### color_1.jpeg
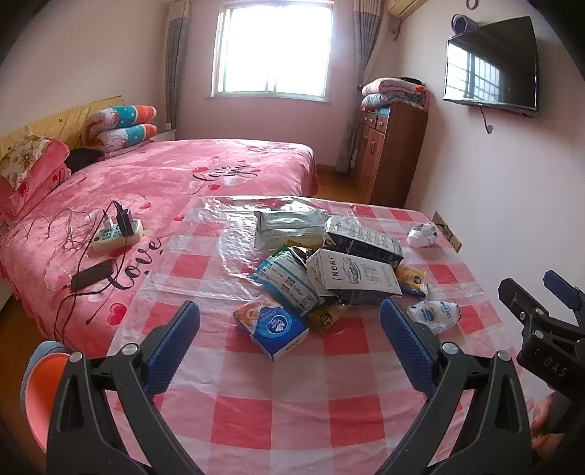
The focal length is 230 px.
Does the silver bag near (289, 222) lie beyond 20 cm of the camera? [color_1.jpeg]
Yep.
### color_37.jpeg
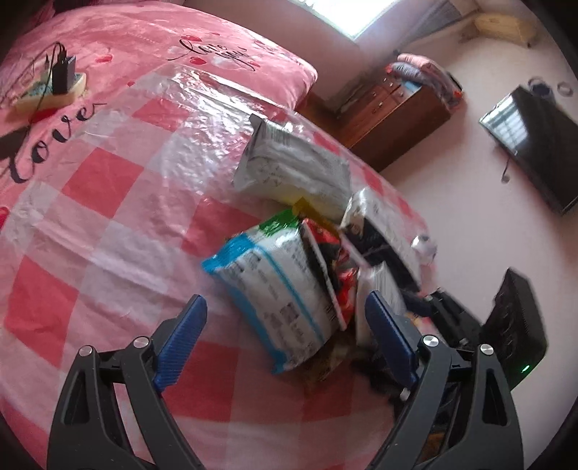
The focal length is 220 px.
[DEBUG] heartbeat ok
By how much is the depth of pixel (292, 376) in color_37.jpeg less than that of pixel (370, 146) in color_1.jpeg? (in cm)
160.2 cm.
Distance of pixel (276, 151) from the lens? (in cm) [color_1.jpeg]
134.9 cm.
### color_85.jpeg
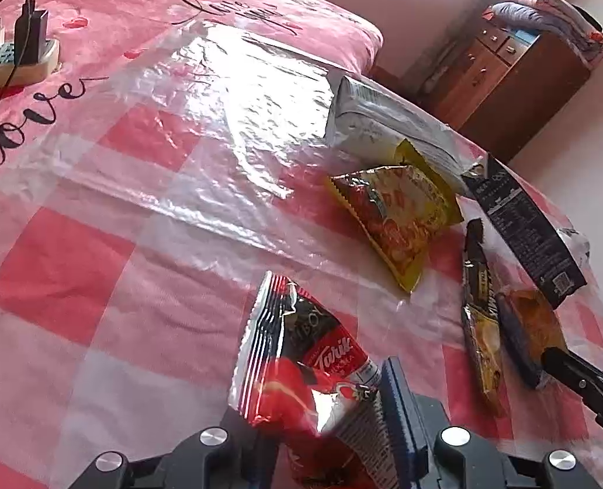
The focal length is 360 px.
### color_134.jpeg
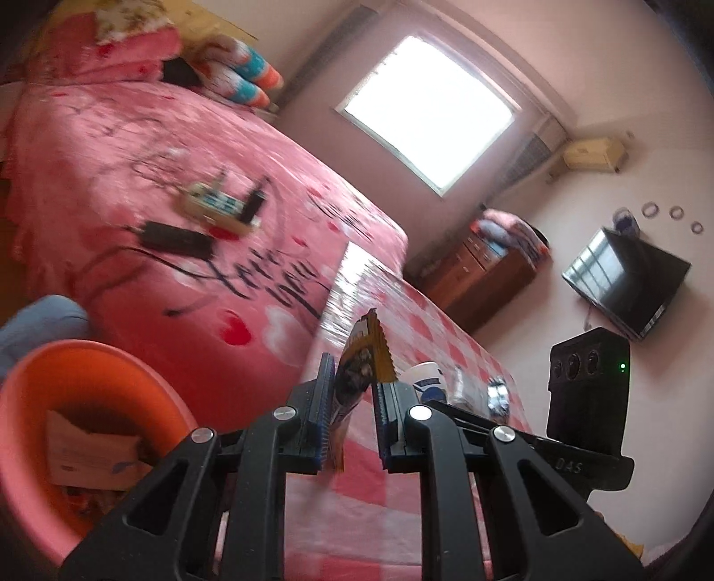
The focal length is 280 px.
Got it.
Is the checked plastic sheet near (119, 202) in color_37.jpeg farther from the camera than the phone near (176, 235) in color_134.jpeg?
Nope.
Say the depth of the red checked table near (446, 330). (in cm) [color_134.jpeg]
58.9 cm.
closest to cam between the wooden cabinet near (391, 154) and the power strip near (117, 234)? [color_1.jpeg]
The power strip.
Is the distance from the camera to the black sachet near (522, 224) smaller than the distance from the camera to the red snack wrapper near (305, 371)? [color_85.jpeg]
Nope.
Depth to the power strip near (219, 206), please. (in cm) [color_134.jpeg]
49.1 cm.
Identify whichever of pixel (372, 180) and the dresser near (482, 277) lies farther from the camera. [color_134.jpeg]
Pixel (372, 180).
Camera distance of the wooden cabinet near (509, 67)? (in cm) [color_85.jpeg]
120.2 cm.
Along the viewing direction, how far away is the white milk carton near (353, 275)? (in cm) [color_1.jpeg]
25.3 cm.
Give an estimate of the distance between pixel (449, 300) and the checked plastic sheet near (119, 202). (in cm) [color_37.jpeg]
31.0 cm.
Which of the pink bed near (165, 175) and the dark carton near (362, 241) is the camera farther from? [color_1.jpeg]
The pink bed.
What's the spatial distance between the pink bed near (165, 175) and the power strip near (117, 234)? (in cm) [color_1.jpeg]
50.2 cm.
